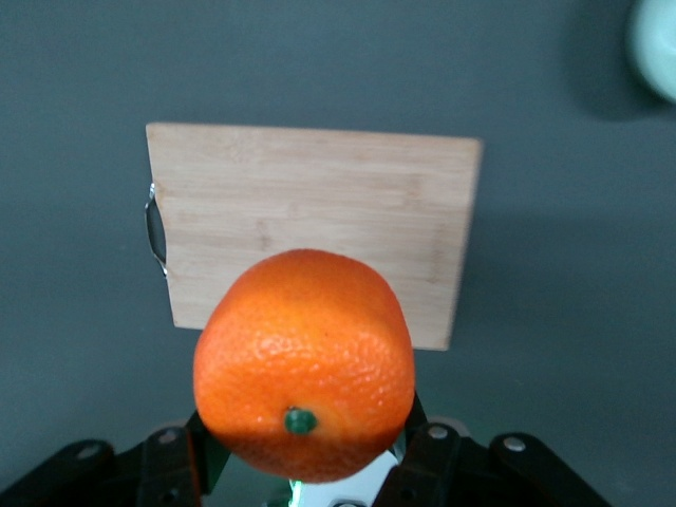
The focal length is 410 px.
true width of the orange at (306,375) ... 6cm.
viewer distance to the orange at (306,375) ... 10cm.
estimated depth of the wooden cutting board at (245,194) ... 43cm.
